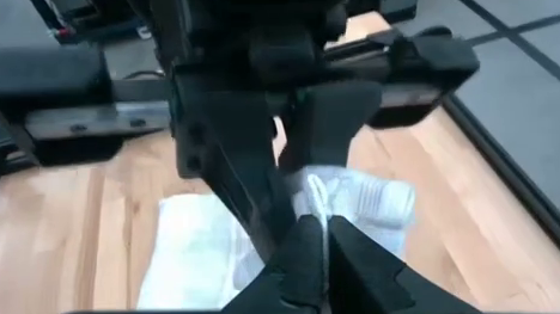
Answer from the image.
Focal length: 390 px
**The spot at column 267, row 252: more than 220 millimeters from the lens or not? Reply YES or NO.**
NO

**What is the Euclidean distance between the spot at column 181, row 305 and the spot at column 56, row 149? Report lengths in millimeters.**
Around 355 millimeters

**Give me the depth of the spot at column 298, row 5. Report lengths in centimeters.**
Around 13.4 centimeters

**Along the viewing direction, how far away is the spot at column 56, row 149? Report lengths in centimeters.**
Around 14.6 centimeters

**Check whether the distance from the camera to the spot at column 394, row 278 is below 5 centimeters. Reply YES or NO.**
NO

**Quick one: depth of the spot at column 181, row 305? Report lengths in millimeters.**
Around 451 millimeters

